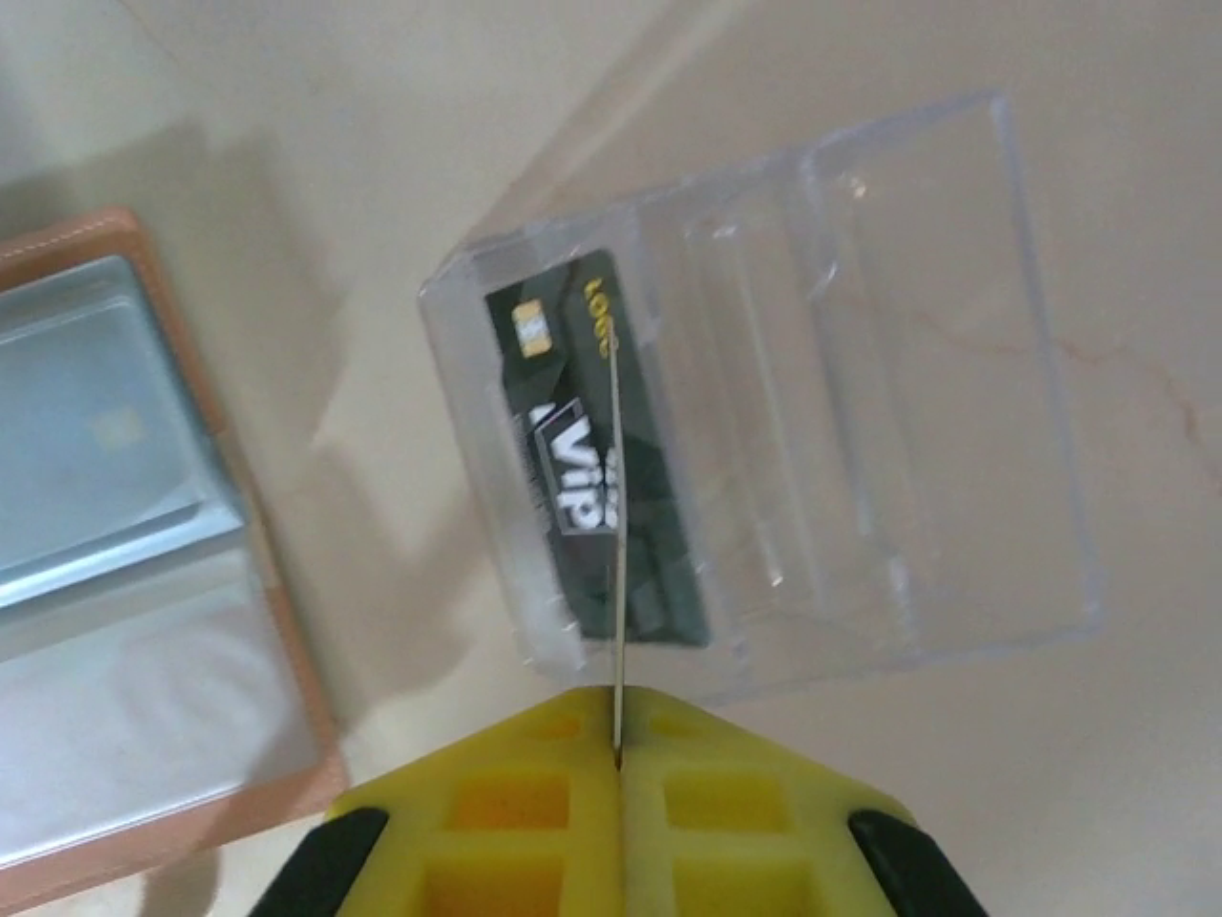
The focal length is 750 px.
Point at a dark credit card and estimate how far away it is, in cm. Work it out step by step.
Pixel: (554, 319)
Endpoints: (544, 272), (641, 640)
Size in the image = √((641 − 544)² + (640 − 272)²) = 381 px
True size ≈ 8.3 cm
Distance from the camera = focal length × true size / size in the image = 750 × 8.3 / 381 = 16.3 cm
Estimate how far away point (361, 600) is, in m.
0.20
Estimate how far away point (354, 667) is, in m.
0.20
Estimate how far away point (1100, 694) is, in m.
0.21
